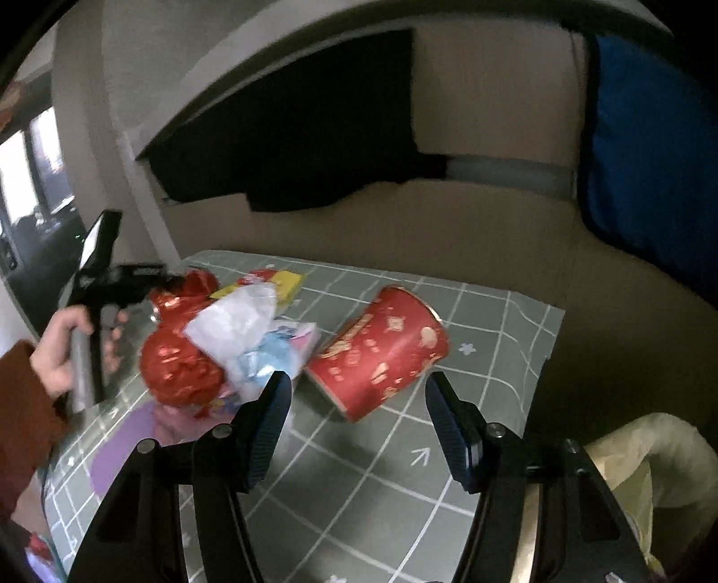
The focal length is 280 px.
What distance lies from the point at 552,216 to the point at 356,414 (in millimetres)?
226

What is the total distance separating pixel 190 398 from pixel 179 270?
0.370 m

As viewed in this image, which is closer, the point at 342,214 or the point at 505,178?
the point at 505,178

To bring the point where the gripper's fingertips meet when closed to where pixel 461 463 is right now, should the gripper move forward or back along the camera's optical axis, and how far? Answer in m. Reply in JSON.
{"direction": "back", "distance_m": 0.060}

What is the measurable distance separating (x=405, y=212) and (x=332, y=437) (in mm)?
222

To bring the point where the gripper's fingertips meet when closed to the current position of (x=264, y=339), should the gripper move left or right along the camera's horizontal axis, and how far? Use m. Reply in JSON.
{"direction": "left", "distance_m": 0.064}

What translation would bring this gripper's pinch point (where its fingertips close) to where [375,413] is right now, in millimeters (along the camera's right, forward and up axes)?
(11, 54, -40)

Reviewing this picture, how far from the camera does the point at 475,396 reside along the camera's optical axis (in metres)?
0.176

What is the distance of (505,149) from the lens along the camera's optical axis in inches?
7.06

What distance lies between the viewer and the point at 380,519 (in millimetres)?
123

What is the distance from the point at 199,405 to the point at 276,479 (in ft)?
0.339

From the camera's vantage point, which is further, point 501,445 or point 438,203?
point 438,203

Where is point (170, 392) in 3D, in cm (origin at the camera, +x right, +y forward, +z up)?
(-15.2, 17.9, -7.1)

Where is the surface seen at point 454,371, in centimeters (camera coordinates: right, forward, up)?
(7.3, 19.7, -5.1)

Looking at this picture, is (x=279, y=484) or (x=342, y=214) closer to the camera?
(x=279, y=484)

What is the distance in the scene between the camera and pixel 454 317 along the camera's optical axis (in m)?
0.242

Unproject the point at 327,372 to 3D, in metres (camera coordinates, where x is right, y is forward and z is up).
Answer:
(-0.018, 0.159, -0.040)

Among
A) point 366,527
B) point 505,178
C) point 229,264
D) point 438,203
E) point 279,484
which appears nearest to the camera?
point 366,527

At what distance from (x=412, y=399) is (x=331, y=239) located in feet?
0.773

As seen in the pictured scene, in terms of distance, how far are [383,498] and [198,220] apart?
626 mm

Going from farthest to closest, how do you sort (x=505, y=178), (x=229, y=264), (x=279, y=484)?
(x=229, y=264), (x=505, y=178), (x=279, y=484)

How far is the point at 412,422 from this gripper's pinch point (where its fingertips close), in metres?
0.071

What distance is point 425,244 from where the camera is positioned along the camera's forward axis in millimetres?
283

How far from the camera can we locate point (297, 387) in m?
0.211

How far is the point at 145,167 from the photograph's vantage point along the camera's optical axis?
54.4cm

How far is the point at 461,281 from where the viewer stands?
0.285 m

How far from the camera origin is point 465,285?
0.275 metres
